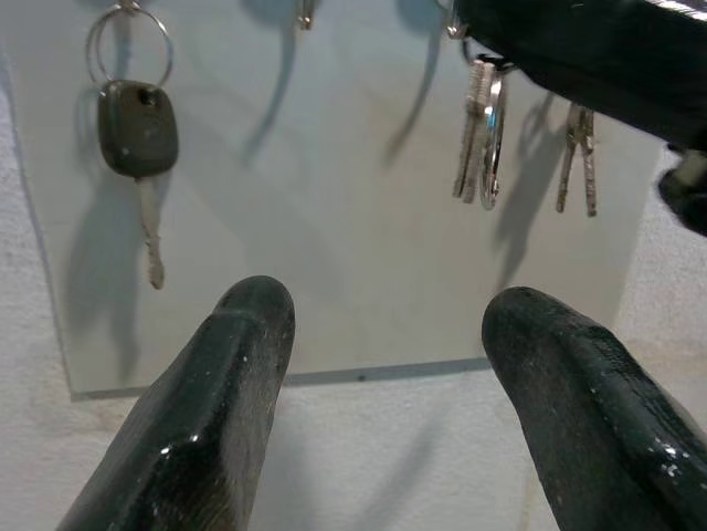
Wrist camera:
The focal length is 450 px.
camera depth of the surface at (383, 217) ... 22.3 centimeters
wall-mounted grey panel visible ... 1
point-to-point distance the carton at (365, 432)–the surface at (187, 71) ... no carton in view
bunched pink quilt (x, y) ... not visible
